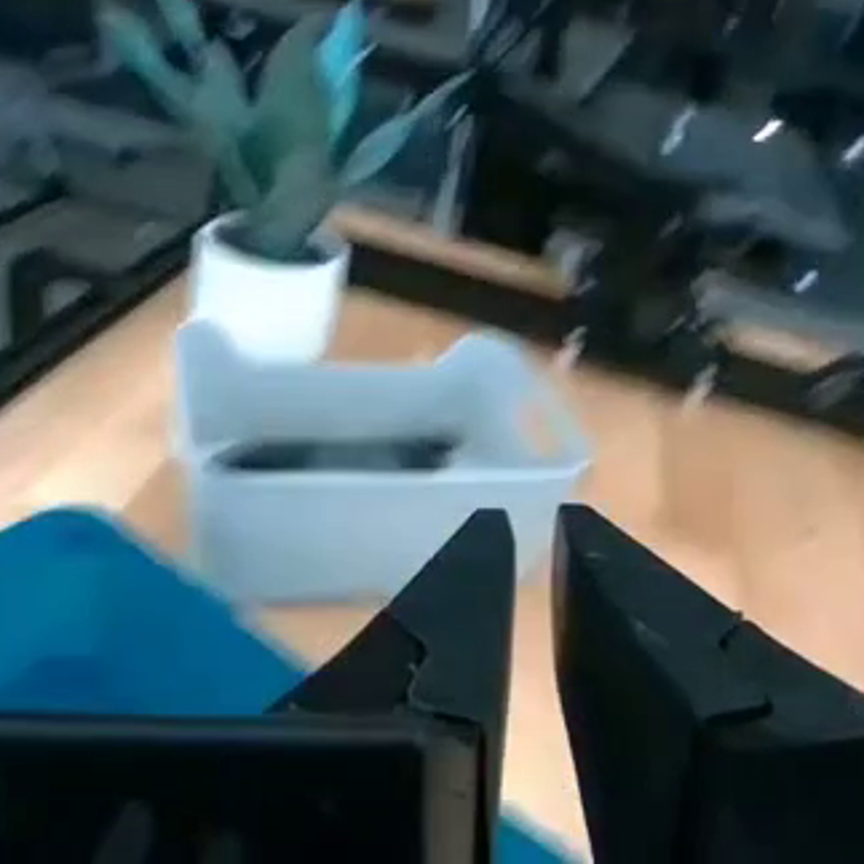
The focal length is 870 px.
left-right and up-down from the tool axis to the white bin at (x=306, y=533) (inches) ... left 2.8, then down 5.5
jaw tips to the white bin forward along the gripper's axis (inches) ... 9.8
